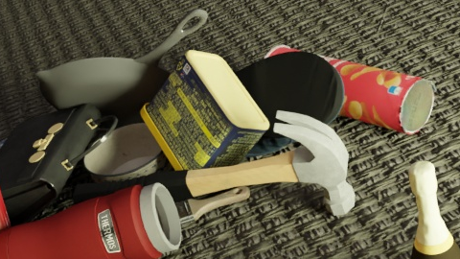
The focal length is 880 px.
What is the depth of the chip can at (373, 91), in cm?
111.2
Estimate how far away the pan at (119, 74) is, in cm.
113.0
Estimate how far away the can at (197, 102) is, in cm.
106.0
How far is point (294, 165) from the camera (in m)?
0.981
